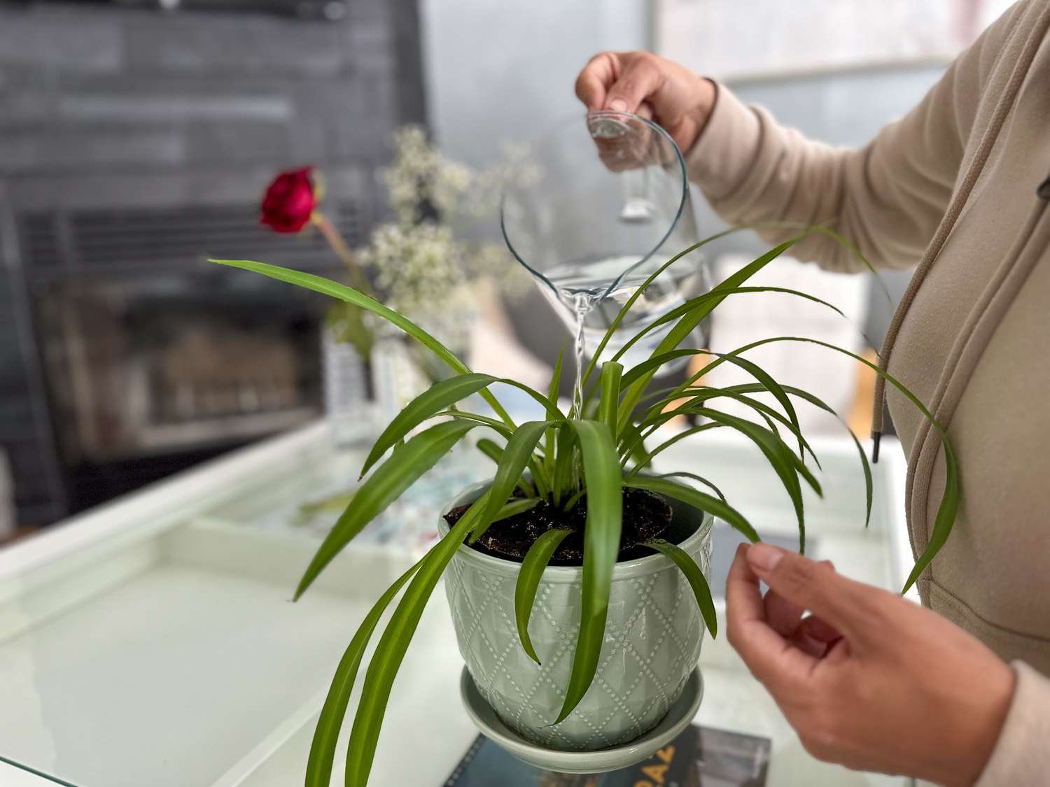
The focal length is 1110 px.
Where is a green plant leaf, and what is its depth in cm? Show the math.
Position in the image: (367, 306)
Endpoints: (210, 259), (512, 421)
Span in pixels = √((512 - 210)² + (421 - 259)²) = 343 px
Physical span ≈ 18.0 cm
Distance = focal length × physical span / span in pixels = 1110 × 18.0 / 343 = 58.3 cm
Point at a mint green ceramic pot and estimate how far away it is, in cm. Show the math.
Position in the image: (554, 629)
Endpoints: (460, 643), (701, 637)
Span in pixels = √((701 - 460)² + (643 - 637)²) = 241 px
Physical span ≈ 12.6 cm
Distance = focal length × physical span / span in pixels = 1110 × 12.6 / 241 = 58.0 cm
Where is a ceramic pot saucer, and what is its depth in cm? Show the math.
Position in the image: (582, 757)
Endpoints: (483, 734), (684, 727)
Span in pixels = √((684 - 483)² + (734 - 727)²) = 201 px
Physical span ≈ 11.0 cm
Distance = focal length × physical span / span in pixels = 1110 × 11.0 / 201 = 60.7 cm
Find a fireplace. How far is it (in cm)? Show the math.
Position in the image: (169, 339)
Endpoints: (46, 396), (361, 235)
Span in pixels = √((361 - 46)² + (396 - 235)²) = 354 px
Physical span ≈ 87.0 cm
Distance = focal length × physical span / span in pixels = 1110 × 87.0 / 354 = 272.8 cm
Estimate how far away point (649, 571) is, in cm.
55.8
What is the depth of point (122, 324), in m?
2.720
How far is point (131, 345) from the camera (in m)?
2.751
